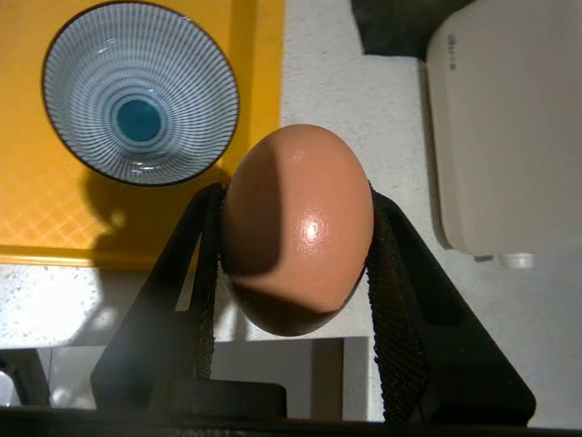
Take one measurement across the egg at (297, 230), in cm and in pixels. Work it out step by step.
True span ~ 4.4 cm
Opposite edges: (222, 227), (372, 233)
Span in pixels = sqrt((372 - 222)**2 + (233 - 227)**2) = 150 px
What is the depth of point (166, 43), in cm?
23.4
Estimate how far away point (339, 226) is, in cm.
10.3
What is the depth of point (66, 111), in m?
0.23
